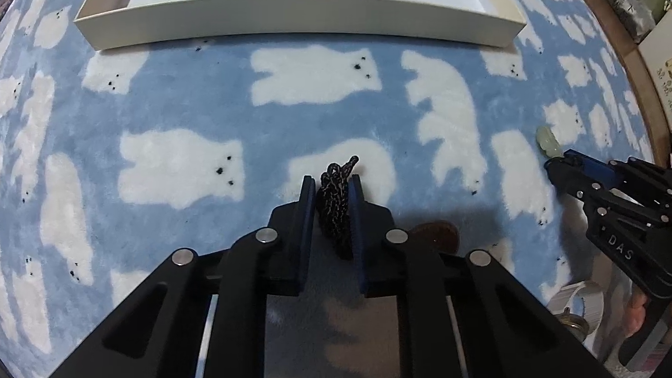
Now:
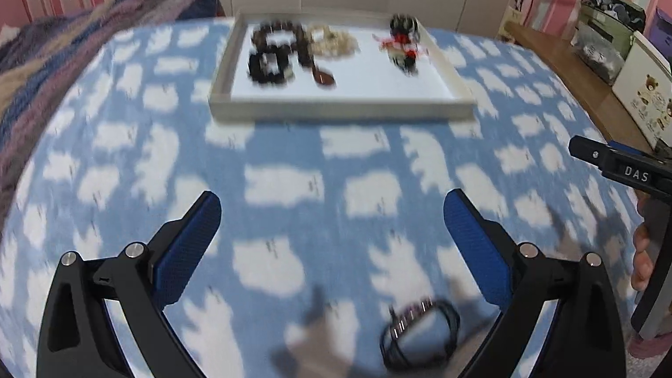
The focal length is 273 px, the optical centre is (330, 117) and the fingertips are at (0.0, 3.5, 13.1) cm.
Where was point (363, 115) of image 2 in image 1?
[336, 24]
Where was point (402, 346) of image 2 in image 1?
out of view
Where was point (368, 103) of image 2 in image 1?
[345, 2]
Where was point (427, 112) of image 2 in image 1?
[448, 30]
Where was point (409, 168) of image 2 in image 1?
[414, 131]
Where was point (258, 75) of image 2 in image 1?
out of view
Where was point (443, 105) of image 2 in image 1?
[475, 16]
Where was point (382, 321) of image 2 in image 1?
out of view
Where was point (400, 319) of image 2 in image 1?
out of view
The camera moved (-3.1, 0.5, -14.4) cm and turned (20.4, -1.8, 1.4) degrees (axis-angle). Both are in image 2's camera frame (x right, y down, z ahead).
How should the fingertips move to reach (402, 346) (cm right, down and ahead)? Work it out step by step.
Same point in image 1: out of view, so can't triangulate
Estimated depth ≈ 15.1 cm
Right of the camera ≈ 5.7 cm
Down from the camera ≈ 18.0 cm
Offset = (right, down, depth) - fingertips = (5.7, 18.0, 15.1) - (0.0, 3.5, 13.1) = (5.7, 14.5, 2.0) cm
Between the fingers? no
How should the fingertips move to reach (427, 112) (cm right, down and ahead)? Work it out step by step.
Same point in image 1: (448, 30)
Lens distortion: too large to triangulate
Estimated depth ≈ 32.4 cm
Right of the camera ≈ 12.0 cm
Down from the camera ≈ -0.5 cm
Offset = (right, down, depth) - fingertips = (12.0, -0.5, 32.4) - (0.0, 3.5, 13.1) = (12.0, -4.0, 19.3) cm
Between the fingers? no
